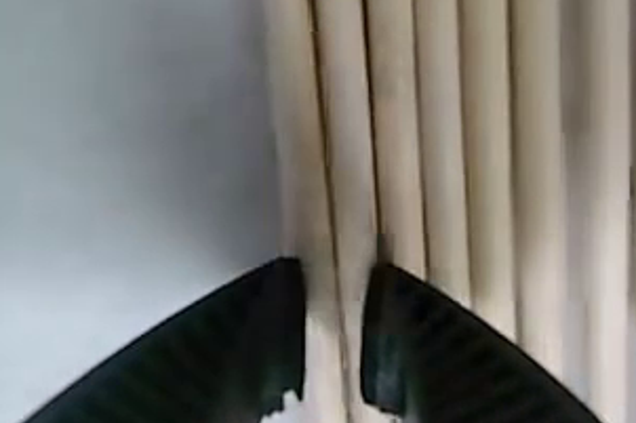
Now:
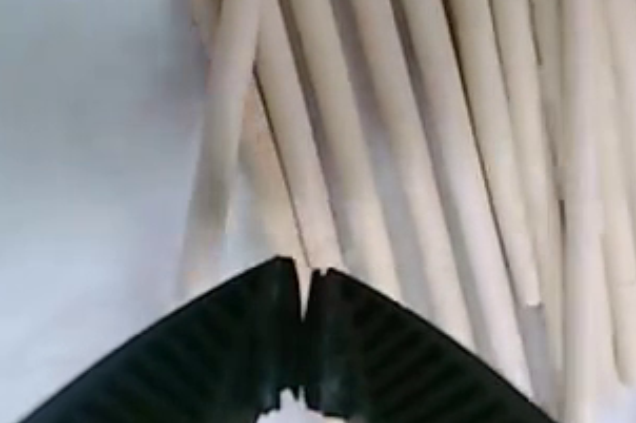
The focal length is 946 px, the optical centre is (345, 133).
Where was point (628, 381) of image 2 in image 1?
out of view
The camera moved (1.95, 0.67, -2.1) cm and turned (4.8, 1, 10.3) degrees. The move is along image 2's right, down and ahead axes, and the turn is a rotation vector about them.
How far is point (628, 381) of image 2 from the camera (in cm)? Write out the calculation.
Match in image 1: out of view, so can't triangulate
Estimated depth ≈ 17.1 cm
